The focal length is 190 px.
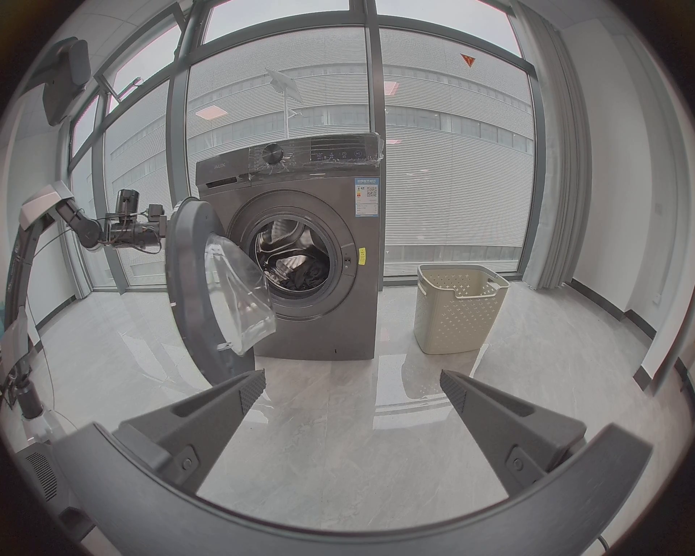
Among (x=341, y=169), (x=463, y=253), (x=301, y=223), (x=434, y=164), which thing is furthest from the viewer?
(x=463, y=253)

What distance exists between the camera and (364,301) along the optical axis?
25.47 inches

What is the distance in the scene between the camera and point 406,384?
65.7 centimetres

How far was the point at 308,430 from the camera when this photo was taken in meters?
0.51

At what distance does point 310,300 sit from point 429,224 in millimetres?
1048

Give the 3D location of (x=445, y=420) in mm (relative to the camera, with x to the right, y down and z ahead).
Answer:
(332, 485, 501)

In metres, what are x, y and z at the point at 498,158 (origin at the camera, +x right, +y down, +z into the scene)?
(1.134, -0.904, 1.034)

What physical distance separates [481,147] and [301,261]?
4.814 feet

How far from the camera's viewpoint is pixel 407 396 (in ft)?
1.99

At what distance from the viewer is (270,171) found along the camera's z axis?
0.47 metres

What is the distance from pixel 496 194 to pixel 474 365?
128.6 cm

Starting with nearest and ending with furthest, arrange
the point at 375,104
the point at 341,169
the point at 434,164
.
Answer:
1. the point at 341,169
2. the point at 375,104
3. the point at 434,164

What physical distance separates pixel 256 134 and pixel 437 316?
4.946ft

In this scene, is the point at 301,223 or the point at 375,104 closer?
the point at 301,223

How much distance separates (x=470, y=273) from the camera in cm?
85.2

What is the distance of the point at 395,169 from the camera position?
1.09 meters

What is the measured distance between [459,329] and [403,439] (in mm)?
480

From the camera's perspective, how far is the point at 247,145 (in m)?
1.03

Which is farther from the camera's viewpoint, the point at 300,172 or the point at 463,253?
the point at 463,253

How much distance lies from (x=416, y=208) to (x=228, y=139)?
1.41 m

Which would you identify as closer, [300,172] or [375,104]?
[300,172]

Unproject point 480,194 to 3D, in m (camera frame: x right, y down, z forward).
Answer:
(0.995, -0.625, 1.162)

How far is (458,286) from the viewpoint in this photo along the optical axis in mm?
885
